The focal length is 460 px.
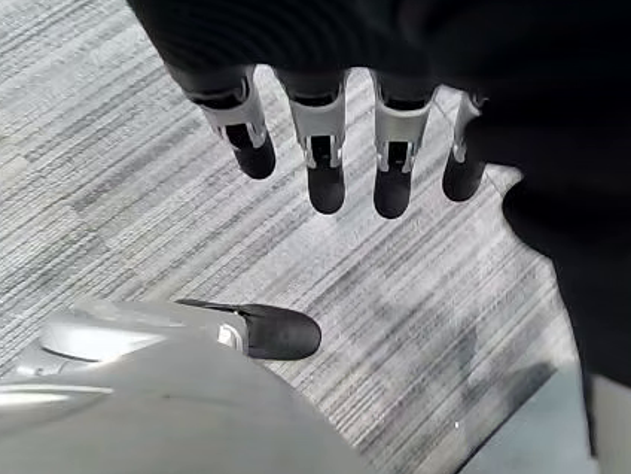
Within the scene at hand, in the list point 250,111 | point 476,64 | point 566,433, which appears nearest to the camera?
point 476,64

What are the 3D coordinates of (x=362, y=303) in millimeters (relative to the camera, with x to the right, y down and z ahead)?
(58, 82, 567)

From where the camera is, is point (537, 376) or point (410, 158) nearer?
point (410, 158)

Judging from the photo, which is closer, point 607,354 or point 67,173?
point 607,354

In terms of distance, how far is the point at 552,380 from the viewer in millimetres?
562

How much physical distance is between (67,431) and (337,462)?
0.084m

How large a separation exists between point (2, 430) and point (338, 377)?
1.451 feet

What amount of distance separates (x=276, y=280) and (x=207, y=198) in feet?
0.390

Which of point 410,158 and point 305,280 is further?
point 305,280

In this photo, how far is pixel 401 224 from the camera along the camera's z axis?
589 mm

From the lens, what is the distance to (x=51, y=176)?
0.527 metres

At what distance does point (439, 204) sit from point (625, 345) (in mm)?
558

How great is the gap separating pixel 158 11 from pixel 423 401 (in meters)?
0.567

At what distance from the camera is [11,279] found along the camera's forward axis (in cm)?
51.0

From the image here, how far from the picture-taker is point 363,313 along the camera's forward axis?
566 mm

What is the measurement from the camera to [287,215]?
0.561 meters

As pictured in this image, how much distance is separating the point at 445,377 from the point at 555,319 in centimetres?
18.4

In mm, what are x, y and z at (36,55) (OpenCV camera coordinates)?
(-282, -183, 537)

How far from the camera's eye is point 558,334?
2.001 feet

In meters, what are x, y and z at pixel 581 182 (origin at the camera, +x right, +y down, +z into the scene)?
(0.032, -0.007, 0.053)

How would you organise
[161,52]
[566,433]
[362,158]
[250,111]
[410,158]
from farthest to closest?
[362,158]
[566,433]
[410,158]
[250,111]
[161,52]

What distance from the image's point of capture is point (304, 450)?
5.91 inches

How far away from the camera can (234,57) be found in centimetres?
9.2
